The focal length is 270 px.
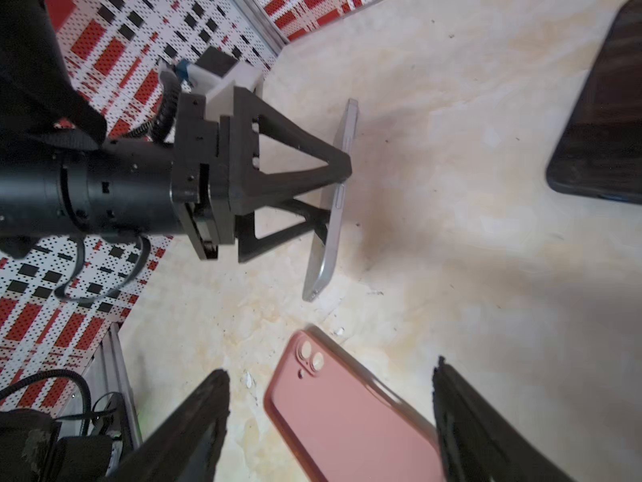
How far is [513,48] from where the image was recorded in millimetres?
233

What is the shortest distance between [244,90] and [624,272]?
0.23 meters

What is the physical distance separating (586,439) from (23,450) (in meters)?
0.47

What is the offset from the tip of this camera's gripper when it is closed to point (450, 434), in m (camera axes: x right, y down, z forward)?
(0.037, 0.007, -0.012)

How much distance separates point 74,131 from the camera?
145 mm

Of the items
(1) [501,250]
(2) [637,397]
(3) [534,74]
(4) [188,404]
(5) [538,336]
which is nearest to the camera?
(4) [188,404]

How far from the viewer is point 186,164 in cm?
13.7

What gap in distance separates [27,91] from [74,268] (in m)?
0.54

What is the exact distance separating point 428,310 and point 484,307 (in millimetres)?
36

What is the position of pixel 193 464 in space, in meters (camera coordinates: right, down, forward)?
(-0.035, 0.058, 0.078)

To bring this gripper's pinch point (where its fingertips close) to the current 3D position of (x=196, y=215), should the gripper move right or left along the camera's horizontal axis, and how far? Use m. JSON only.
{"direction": "left", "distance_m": 0.070}

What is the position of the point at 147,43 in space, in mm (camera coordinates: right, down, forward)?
(-346, -371, 548)

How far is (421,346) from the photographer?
18.8 centimetres

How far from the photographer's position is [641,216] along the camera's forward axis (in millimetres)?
141

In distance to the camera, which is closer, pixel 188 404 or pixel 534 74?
pixel 188 404

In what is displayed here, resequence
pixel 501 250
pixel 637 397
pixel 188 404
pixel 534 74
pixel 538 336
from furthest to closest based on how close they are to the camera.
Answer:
1. pixel 534 74
2. pixel 501 250
3. pixel 538 336
4. pixel 637 397
5. pixel 188 404

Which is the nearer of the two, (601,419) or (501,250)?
(601,419)

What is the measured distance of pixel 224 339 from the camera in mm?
337

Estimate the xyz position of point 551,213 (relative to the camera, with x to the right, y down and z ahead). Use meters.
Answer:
(0.149, -0.016, 0.168)

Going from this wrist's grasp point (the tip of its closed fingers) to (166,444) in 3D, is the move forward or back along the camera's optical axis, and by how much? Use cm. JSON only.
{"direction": "back", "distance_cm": 3.1}

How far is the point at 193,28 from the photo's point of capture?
0.59 metres

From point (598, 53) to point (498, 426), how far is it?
0.823 ft

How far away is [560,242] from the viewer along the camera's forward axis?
160 mm

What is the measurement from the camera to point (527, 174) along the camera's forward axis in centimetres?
18.5

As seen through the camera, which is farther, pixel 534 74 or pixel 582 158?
pixel 534 74

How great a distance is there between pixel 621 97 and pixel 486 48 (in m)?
0.13

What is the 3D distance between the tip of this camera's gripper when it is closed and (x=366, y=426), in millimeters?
125
